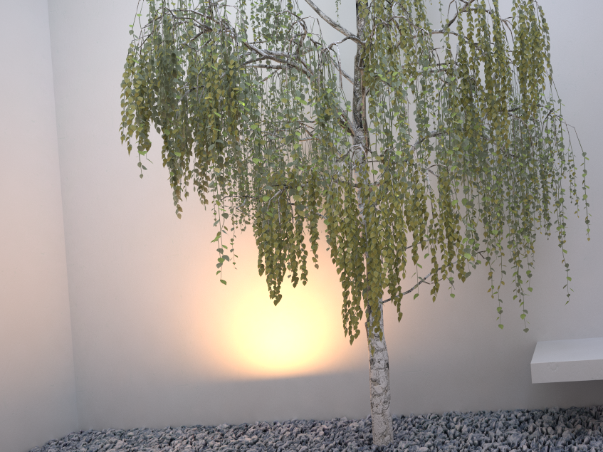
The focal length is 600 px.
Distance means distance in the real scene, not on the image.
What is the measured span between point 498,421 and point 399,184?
166 cm

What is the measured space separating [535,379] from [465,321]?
855 millimetres

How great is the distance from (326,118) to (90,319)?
2.81m

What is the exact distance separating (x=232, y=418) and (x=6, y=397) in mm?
1300

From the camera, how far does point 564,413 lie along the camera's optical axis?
3179mm

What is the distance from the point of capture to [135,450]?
3921 millimetres

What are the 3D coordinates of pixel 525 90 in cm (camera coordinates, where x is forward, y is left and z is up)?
(267, -100, 64)

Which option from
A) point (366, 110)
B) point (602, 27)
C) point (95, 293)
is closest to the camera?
point (602, 27)

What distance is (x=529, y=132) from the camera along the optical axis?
2709mm

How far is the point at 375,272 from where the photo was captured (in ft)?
6.93

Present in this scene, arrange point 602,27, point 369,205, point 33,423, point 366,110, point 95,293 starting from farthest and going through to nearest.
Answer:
point 95,293
point 33,423
point 366,110
point 602,27
point 369,205

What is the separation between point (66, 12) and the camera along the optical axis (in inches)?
191

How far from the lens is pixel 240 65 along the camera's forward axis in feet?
8.73

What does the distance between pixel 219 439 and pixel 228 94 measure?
2.28 metres

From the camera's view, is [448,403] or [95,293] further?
[95,293]

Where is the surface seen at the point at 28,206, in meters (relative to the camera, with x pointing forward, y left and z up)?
(4.57, 1.69, 0.12)

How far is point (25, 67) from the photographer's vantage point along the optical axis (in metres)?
4.68

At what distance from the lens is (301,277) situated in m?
2.48

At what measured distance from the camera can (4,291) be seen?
434 centimetres

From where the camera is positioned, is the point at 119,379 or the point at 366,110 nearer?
the point at 366,110

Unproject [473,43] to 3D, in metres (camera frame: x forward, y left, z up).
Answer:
(2.48, -0.69, 0.78)

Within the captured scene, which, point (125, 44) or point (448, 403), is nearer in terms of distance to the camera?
point (448, 403)

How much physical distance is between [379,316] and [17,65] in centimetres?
342
